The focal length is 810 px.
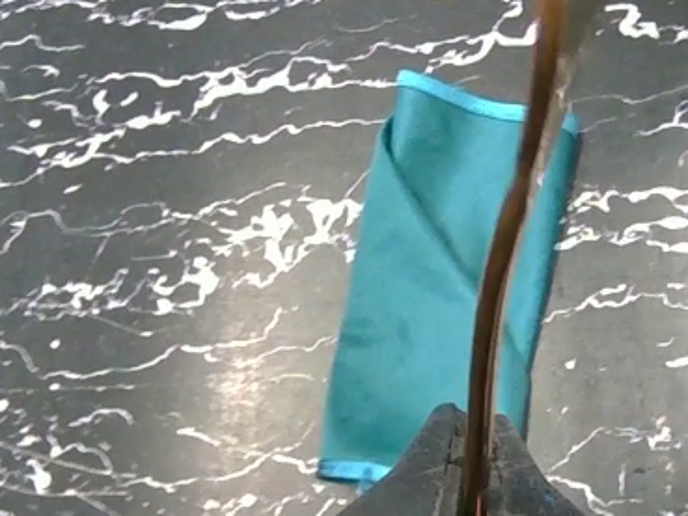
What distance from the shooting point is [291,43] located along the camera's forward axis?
546 millimetres

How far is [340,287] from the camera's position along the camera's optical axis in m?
0.48

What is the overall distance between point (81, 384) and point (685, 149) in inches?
15.19

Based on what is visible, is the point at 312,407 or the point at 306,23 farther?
the point at 306,23

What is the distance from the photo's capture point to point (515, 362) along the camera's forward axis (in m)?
0.43

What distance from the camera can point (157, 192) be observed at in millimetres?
542

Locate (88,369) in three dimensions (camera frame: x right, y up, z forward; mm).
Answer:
(-152, -69, 518)

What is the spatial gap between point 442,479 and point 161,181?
461 mm

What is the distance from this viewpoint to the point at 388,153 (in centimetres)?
46.7

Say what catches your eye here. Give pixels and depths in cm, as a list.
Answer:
- folded napkin (418, 304): 44.2 cm

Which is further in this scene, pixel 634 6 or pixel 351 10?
pixel 351 10

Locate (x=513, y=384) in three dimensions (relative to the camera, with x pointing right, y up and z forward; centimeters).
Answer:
(9.2, -6.8, 42.6)

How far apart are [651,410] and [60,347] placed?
0.36 metres

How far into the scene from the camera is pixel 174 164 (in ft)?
1.79

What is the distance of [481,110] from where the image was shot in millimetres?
471

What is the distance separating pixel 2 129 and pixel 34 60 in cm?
5.3

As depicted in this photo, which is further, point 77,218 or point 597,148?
point 77,218

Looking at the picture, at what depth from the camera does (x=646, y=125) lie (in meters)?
0.46
